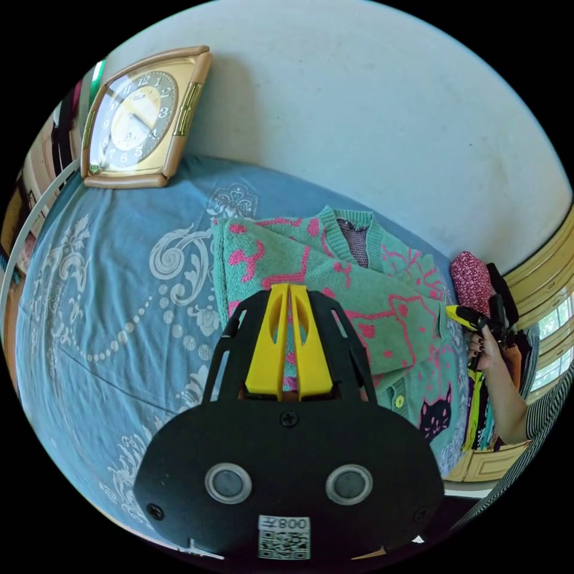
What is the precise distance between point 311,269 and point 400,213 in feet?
1.961

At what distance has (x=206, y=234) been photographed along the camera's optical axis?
1.051ft

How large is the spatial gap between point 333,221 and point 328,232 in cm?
3.8

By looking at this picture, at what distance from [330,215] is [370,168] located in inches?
11.70

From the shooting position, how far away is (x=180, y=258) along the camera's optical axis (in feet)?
0.931

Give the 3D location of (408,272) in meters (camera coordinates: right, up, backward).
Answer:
(0.360, 0.059, -0.428)

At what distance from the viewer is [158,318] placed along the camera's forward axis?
0.764 ft

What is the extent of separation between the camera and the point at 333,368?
69mm

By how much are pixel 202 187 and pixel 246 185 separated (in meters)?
0.122

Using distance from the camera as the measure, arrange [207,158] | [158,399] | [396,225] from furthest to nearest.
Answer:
[396,225]
[207,158]
[158,399]

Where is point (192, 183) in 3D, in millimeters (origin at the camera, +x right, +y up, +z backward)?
(-262, 297, -356)

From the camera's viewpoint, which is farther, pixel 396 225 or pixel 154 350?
pixel 396 225

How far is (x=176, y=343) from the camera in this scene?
0.231 meters

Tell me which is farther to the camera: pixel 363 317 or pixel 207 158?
pixel 207 158

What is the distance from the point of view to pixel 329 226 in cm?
38.7

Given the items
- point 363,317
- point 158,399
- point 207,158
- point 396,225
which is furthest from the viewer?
point 396,225

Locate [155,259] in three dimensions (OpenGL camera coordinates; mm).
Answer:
(-264, 65, -265)

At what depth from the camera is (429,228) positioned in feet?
2.039

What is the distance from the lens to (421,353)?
1.025 feet

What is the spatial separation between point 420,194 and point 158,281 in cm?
89.6

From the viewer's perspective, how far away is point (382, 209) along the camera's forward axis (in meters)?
0.589

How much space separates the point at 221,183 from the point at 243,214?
0.140 m

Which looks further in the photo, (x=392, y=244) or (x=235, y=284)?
(x=392, y=244)
